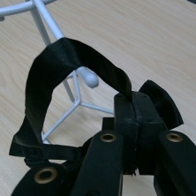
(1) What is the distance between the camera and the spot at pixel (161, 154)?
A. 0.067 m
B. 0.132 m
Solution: A
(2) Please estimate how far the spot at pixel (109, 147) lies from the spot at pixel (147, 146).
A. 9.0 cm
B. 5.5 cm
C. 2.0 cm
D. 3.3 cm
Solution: C
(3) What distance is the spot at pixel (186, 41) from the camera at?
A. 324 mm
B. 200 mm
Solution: A
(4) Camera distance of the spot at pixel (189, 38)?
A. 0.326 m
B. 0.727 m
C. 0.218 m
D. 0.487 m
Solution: A
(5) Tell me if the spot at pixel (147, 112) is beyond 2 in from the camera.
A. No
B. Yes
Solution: B
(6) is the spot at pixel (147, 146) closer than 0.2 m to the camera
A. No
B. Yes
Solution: B
